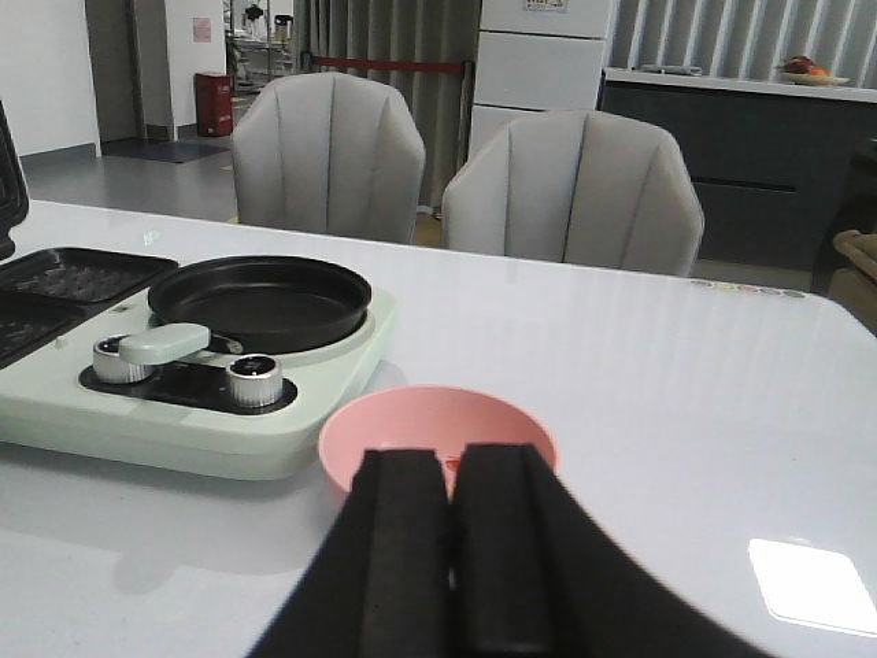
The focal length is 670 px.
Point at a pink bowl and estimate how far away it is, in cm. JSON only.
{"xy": [440, 418], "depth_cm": 42.7}
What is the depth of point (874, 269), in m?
1.401
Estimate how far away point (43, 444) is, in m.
0.399
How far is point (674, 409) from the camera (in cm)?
54.9
